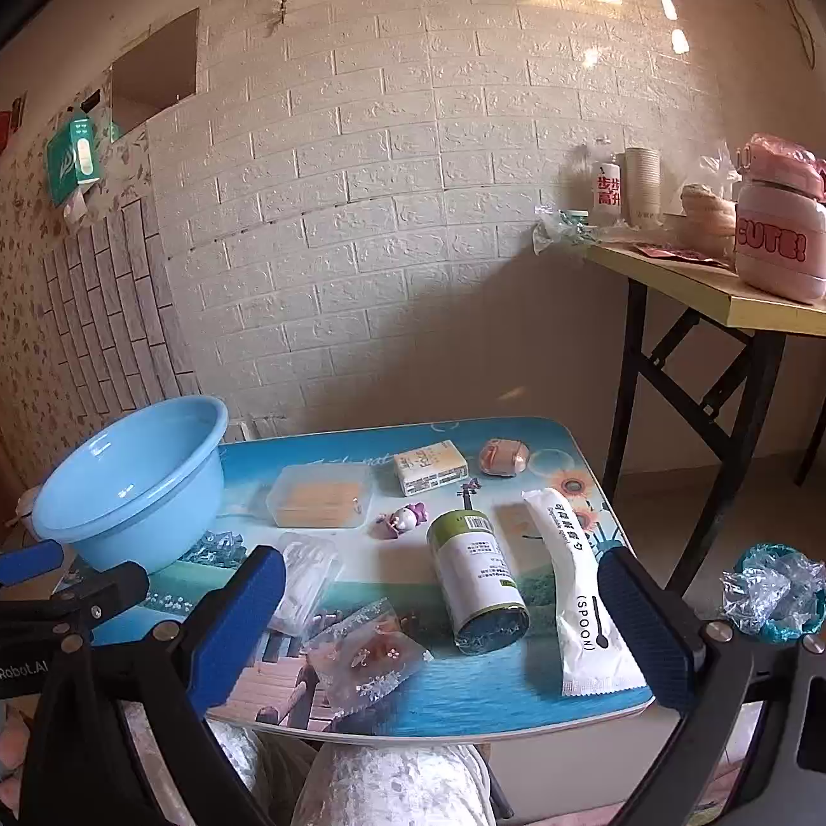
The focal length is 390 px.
Between the green-and-white can near column 481, row 579 and the long white sachet marked SPOON near column 580, row 591, how far is it? Give it in metres. Format: JSON -> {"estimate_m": 0.069}
Depth to the long white sachet marked SPOON, please. Give it in metres. Format: JSON -> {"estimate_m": 0.225}
For my lab report, what is the width of the green-and-white can? Give it in metres. Format: JSON -> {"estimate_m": 0.043}
Distance of the green-and-white can from the lens? Give it in metres. Format: JSON -> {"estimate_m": 0.214}
